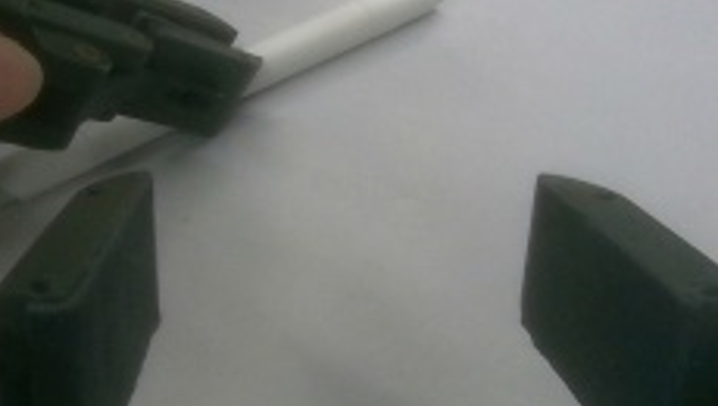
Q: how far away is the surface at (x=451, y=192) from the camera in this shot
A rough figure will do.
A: 179 millimeters.
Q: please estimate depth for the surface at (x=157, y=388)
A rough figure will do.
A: 144 millimeters.
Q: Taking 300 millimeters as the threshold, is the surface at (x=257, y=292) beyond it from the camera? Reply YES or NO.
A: NO.
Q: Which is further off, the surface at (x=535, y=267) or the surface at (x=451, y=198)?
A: The surface at (x=451, y=198).
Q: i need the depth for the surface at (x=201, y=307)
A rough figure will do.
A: 156 millimeters.
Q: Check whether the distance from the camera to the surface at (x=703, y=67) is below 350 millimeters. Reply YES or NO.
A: YES.
